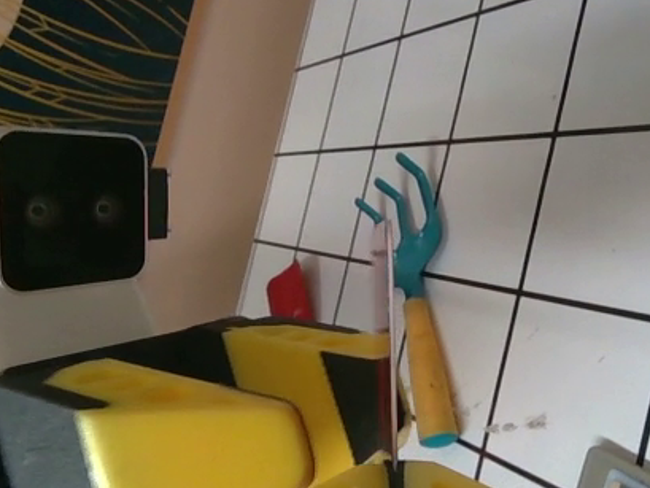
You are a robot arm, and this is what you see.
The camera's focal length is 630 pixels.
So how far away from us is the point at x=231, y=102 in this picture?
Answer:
Around 776 millimeters
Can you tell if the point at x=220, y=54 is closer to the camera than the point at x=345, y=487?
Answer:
No
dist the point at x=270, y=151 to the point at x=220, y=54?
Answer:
Around 130 millimeters
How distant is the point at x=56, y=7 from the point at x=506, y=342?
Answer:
Around 584 millimeters
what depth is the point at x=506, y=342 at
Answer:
Around 375 millimeters
